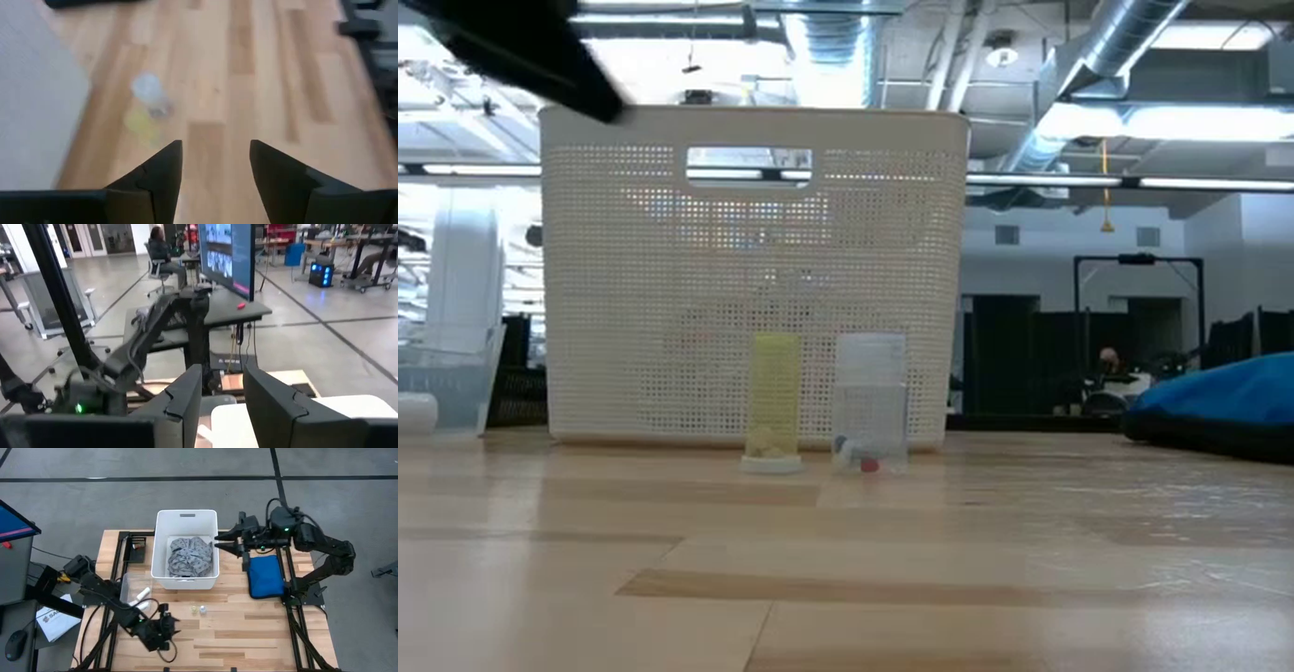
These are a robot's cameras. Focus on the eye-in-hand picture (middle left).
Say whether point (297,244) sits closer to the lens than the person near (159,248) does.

No

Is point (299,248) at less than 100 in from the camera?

No

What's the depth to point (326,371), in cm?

Approximately 213.6 cm

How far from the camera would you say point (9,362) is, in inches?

Approximately 106.8 in

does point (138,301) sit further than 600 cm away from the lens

No

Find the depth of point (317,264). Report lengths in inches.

Approximately 175.1 in

